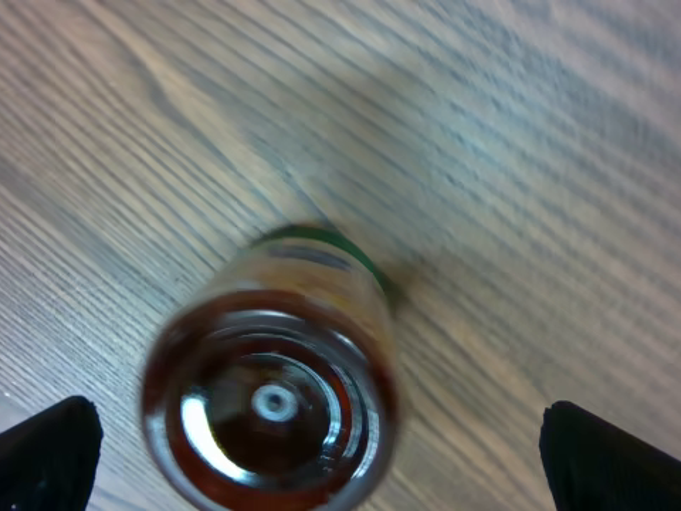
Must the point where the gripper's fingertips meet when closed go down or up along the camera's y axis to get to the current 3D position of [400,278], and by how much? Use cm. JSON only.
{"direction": "up", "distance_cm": 2.5}

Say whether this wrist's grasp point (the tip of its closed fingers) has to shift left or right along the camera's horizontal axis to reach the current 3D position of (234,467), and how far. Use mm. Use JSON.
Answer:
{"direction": "left", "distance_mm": 22}

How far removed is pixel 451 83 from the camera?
6.59 inches

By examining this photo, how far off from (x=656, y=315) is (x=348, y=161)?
13.5 centimetres

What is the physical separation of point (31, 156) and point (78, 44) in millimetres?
48

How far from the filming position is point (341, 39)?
0.165 m

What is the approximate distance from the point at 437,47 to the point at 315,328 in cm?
11.6

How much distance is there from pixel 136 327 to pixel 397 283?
0.366 feet

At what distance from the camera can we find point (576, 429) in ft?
0.279

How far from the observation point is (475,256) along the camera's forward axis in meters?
0.181

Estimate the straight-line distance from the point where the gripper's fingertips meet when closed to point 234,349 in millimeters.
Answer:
27

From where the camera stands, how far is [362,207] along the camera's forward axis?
0.179 m

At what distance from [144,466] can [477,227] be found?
181mm

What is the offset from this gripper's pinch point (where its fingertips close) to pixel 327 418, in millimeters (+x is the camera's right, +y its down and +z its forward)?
(0, 4, 14)

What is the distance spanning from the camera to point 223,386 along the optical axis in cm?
10.8

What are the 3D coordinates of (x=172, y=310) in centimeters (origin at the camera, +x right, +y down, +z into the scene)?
(-7.1, 2.3, 19.1)

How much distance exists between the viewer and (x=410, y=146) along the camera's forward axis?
173 mm

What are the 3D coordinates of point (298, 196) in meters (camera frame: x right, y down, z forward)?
(-0.016, -0.023, 0.179)

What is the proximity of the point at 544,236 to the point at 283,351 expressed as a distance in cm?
12.0

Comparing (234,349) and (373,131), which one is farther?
(373,131)

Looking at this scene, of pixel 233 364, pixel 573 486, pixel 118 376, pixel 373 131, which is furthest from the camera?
pixel 118 376

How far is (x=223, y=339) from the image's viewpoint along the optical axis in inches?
4.15

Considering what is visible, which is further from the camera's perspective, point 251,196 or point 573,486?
point 251,196

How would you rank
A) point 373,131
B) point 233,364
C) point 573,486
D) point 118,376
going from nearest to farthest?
point 573,486
point 233,364
point 373,131
point 118,376

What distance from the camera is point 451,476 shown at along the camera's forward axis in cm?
20.3

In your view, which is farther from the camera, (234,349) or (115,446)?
(115,446)

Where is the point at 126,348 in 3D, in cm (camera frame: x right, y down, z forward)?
(-9.2, 4.0, 19.5)
